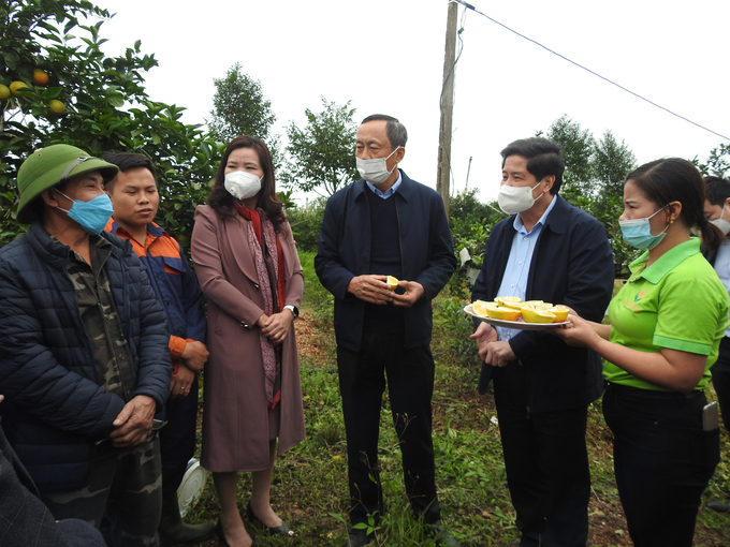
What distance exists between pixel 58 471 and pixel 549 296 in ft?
7.06

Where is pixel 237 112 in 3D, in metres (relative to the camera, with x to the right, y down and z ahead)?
(-5.98, -7.60, 21.89)

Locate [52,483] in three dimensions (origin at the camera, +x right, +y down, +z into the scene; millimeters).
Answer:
(-1088, 730, 1618)

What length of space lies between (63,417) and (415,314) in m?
1.65

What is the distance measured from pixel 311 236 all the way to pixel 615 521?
1252 centimetres

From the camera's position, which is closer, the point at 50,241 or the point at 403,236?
the point at 50,241

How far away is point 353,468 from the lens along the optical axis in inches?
105

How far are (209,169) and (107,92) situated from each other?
2.41ft

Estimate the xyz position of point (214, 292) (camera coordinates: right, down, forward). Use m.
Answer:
(-0.77, 0.10, 2.38)

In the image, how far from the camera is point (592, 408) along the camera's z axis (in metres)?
4.63

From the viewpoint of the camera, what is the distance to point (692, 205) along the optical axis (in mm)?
1870

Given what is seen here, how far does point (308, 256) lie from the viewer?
10.5 metres

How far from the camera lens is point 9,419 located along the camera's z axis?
1653mm

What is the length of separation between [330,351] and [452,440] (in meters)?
2.52

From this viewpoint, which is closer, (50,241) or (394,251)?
(50,241)

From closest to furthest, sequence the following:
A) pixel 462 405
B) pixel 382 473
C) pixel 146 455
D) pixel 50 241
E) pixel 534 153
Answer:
pixel 50 241 < pixel 146 455 < pixel 534 153 < pixel 382 473 < pixel 462 405

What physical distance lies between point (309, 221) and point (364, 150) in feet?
43.4

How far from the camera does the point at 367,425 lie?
2.67 m

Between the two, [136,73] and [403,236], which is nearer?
[403,236]

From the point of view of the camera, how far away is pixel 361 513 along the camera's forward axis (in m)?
2.67

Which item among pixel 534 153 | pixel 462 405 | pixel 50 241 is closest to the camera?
pixel 50 241

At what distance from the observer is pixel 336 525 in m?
2.72

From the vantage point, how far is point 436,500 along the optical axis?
2643 mm
